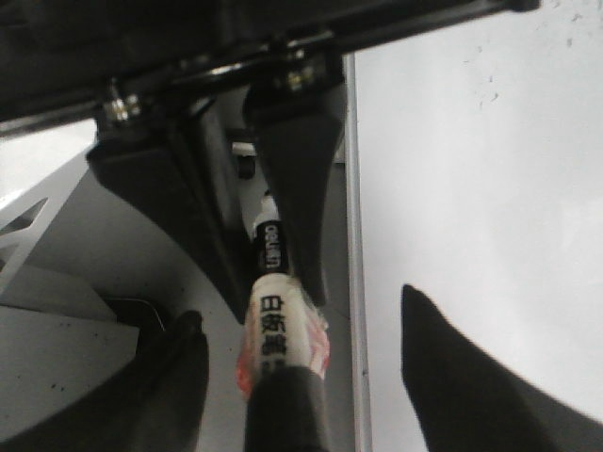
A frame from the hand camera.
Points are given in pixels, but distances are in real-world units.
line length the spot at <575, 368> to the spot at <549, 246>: 3.1 in
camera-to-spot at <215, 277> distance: 5.2 in
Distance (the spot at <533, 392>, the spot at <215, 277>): 3.3 in
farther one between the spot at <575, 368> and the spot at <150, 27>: The spot at <575, 368>
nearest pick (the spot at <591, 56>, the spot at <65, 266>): The spot at <591, 56>
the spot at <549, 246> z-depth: 12.6 in
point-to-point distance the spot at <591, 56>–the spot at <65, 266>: 43.2 in
